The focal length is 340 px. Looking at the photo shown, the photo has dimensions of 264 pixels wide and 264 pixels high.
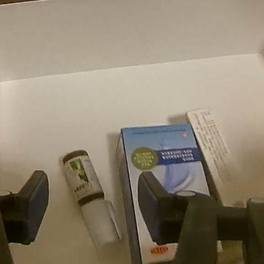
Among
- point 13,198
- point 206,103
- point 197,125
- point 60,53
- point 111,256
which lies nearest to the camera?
point 13,198

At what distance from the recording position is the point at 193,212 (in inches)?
3.70

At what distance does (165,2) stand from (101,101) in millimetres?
121

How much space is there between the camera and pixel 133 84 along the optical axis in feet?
1.23

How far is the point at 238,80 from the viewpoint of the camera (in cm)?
39.9

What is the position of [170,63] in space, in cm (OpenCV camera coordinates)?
(4.7, -8.1, 39.8)

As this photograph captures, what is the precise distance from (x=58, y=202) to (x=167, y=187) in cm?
9.5

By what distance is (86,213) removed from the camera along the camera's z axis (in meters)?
0.27

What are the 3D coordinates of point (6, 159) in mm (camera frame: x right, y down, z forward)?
(-117, 27, 307)

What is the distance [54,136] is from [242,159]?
7.54 inches

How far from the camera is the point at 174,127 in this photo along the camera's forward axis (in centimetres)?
30.2

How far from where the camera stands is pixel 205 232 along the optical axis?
8.3 centimetres

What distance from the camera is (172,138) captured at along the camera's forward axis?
29.6cm

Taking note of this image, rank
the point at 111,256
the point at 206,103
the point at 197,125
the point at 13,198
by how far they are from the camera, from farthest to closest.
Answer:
the point at 206,103 > the point at 197,125 > the point at 111,256 > the point at 13,198

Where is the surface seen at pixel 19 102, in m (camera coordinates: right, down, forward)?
(-0.117, -0.030, 0.343)

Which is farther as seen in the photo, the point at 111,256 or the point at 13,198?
the point at 111,256

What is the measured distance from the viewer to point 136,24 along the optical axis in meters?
0.33

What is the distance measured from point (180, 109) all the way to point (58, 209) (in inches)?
6.53

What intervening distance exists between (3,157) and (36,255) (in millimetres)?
101

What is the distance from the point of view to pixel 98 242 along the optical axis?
0.27m

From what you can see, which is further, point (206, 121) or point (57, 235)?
point (206, 121)

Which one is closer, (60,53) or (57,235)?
(57,235)

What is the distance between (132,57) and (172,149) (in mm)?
133
